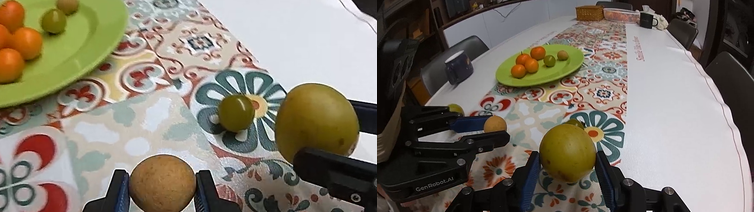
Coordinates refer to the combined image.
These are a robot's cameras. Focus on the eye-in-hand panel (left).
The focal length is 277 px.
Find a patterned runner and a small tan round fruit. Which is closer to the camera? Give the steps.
Patterned runner: pixel (119, 126), depth ≈ 20.8 cm
Small tan round fruit: pixel (162, 191), depth ≈ 10.2 cm
Comparison: 10.2 < 20.8
Answer: small tan round fruit
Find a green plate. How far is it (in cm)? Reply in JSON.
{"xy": [93, 55], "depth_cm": 23.3}
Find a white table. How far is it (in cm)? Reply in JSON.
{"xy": [299, 18], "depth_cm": 32.6}
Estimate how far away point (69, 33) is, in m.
0.279
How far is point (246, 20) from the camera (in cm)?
31.2
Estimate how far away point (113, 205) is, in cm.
9.2
